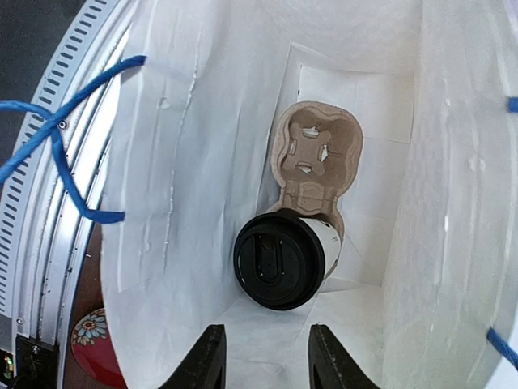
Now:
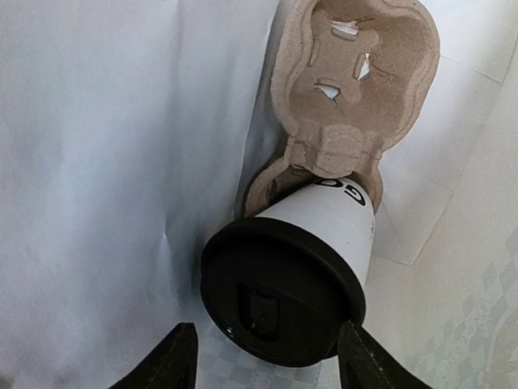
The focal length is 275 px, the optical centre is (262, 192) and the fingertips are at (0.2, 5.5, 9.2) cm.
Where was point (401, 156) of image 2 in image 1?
[354, 204]
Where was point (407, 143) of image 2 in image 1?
[357, 195]
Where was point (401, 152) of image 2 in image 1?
[353, 202]
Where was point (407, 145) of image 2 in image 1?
[357, 197]
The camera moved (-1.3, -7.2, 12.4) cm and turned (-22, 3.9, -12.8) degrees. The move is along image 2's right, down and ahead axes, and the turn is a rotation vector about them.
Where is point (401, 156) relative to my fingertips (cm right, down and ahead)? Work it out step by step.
Match in image 1: (354, 204)
Lens distortion: too large to triangulate
Estimated depth: about 28.1 cm
Right of the camera: about 15.5 cm
Down from the camera: about -4.1 cm
From the fingertips = (right, down, depth) - fingertips = (15.5, -4.1, 28.1) - (0.2, 5.5, 9.2) = (15.3, -9.6, 18.9) cm
Between the fingers? no
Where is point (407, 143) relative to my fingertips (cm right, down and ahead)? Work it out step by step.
Match in image 1: (357, 195)
Lens distortion: too large to triangulate
Estimated depth: about 27.1 cm
Right of the camera: about 15.9 cm
Down from the camera: about -5.5 cm
From the fingertips = (right, down, depth) - fingertips = (15.9, -5.5, 27.1) - (0.2, 5.5, 9.2) = (15.7, -11.0, 17.9) cm
Between the fingers? no
